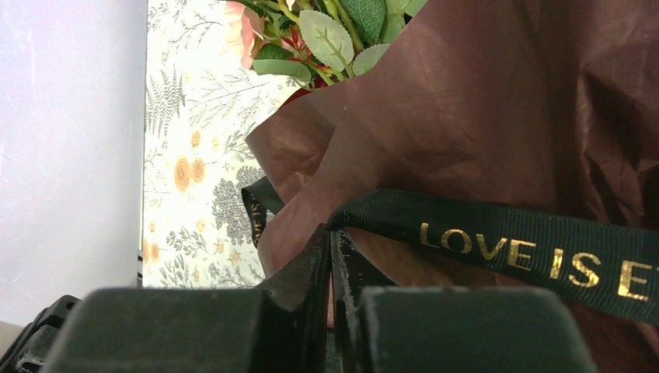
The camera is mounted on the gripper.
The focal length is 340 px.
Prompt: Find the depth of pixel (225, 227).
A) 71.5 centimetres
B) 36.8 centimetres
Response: B

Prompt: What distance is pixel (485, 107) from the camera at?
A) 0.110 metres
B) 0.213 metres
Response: A

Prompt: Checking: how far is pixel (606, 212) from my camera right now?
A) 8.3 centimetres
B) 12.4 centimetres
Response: B

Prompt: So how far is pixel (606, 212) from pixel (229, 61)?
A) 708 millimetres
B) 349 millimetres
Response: B

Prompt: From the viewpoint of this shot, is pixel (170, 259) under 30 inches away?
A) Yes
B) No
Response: A

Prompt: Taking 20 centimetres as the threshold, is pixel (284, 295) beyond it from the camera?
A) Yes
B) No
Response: B

